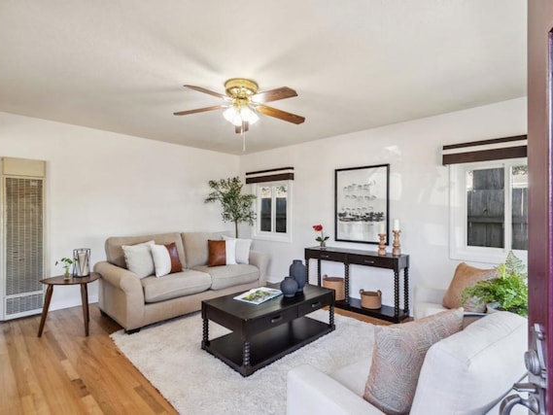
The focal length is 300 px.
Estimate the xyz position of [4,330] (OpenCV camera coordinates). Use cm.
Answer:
(-285, 130, 327)

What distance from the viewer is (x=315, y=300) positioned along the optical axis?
2.88 metres

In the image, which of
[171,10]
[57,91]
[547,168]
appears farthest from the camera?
[57,91]

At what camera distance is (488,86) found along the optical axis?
2.64 meters

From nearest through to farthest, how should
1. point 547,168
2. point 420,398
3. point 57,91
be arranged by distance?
point 547,168 → point 420,398 → point 57,91

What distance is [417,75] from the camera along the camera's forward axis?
2.45m

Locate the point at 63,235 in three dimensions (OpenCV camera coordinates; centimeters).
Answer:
(-274, 36, 398)

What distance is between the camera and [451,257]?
10.9 ft

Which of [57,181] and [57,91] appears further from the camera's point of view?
[57,181]

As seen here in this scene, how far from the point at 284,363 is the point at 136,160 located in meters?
3.66

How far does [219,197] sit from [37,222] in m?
2.65

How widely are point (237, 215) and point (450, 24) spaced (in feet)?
14.3

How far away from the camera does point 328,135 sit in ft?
14.6

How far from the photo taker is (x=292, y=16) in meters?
1.75

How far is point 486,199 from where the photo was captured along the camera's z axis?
314 cm

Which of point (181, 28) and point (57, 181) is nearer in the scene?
point (181, 28)

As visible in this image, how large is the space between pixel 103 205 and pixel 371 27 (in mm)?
4042

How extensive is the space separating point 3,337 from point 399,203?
4547mm

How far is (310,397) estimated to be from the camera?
1.30 meters

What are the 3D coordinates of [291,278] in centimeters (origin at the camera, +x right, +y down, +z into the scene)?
(15, 69, 290)

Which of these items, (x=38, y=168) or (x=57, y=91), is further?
(x=38, y=168)

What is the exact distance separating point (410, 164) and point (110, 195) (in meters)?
4.10

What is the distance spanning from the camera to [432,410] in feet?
3.16
